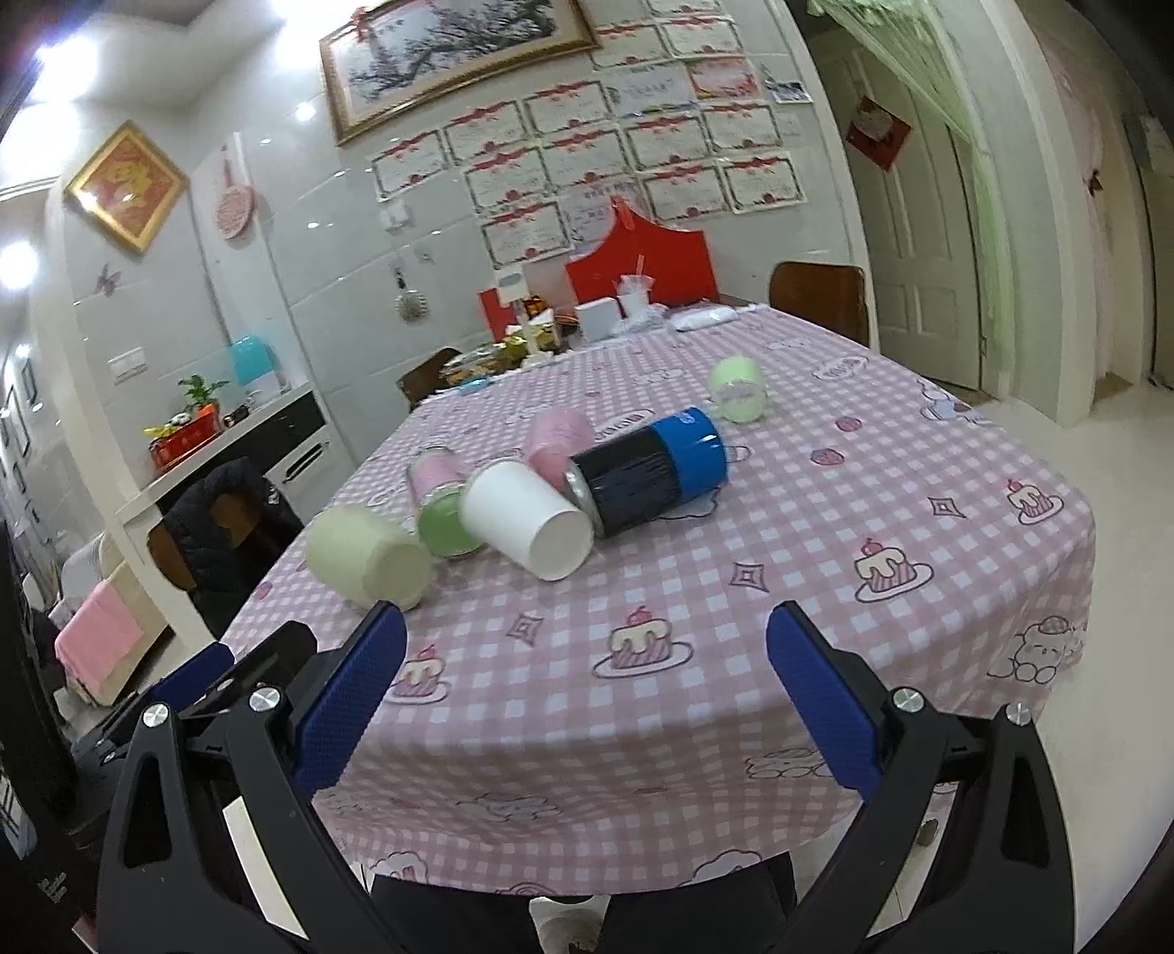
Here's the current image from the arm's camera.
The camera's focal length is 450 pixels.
Moving leftward in the image from the white paper cup at (511, 508), is the gripper heading away from or toward the small light green cup at (735, 379)?
away from
If the white paper cup at (511, 508) were turned to face toward the small light green cup at (735, 379), which way would it face in the image, right or left?
right
